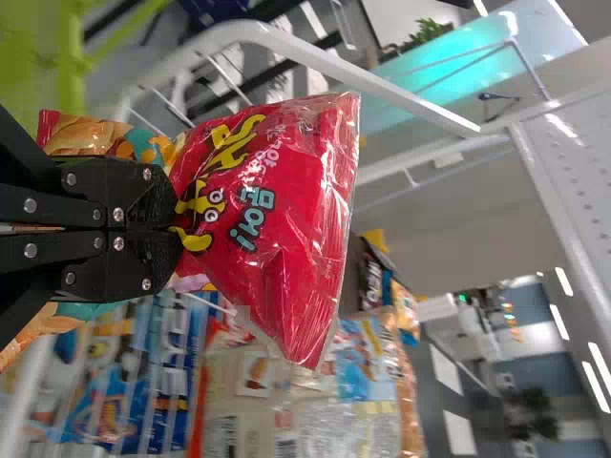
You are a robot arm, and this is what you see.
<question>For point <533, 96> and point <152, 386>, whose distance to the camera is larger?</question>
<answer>Point <533, 96></answer>
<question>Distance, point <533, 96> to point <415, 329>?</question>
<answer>3.6 ft</answer>
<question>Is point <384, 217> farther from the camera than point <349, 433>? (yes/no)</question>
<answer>Yes</answer>
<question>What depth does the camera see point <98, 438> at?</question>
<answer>1.2 ft</answer>
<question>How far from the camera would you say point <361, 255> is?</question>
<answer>4.9 ft</answer>
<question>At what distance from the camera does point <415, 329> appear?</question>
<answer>4.8 ft</answer>
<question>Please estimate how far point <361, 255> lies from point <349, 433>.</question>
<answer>3.9 ft</answer>
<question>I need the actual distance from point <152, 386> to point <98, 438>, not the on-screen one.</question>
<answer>0.2 ft</answer>
